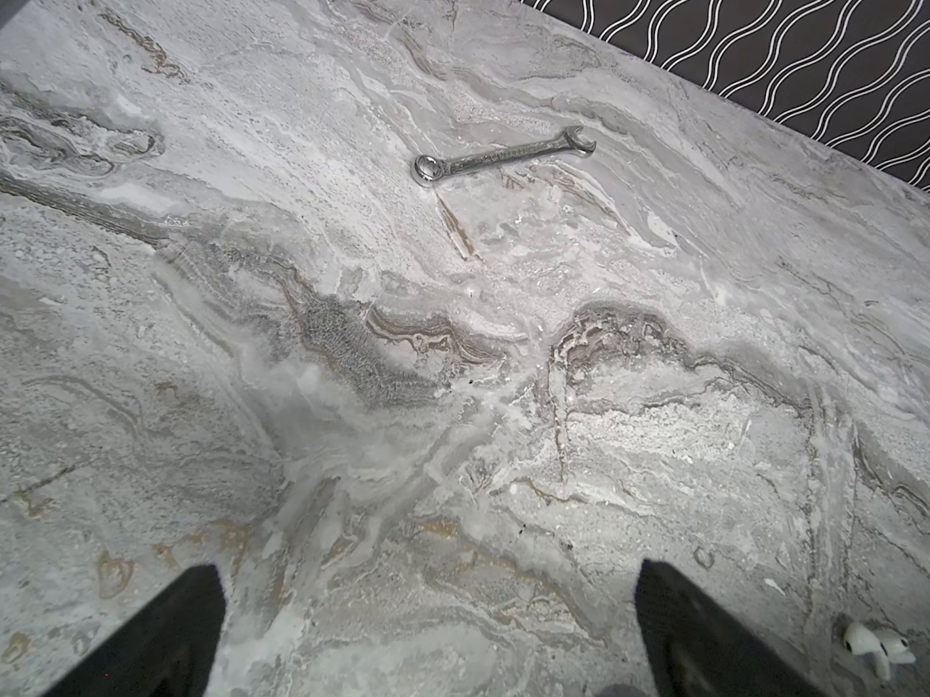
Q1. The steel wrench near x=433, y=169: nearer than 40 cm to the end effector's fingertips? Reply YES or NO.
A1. YES

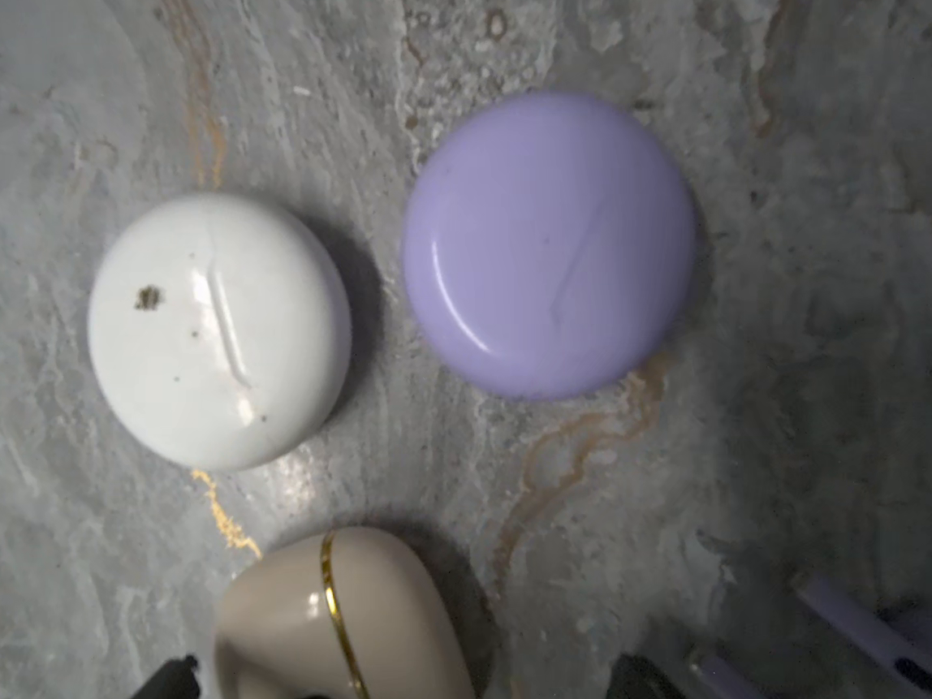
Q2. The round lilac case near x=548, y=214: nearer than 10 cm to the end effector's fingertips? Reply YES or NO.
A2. YES

